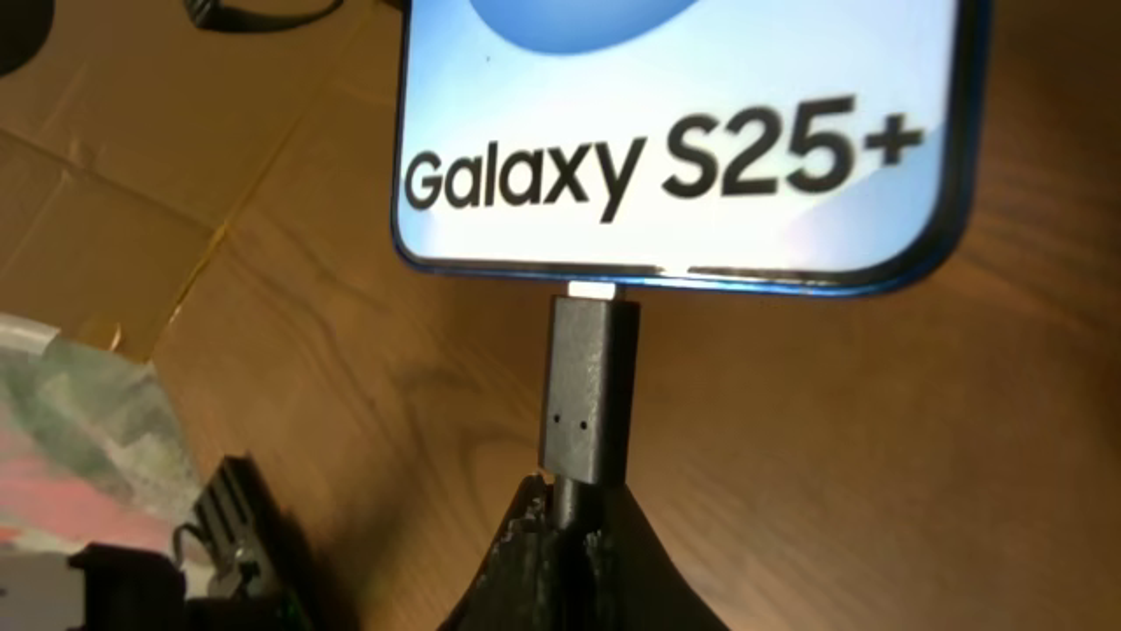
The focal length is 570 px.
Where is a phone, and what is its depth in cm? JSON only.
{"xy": [671, 142], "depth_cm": 6.6}
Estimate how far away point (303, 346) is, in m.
0.563
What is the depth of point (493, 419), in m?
0.396
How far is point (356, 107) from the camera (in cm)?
69.8
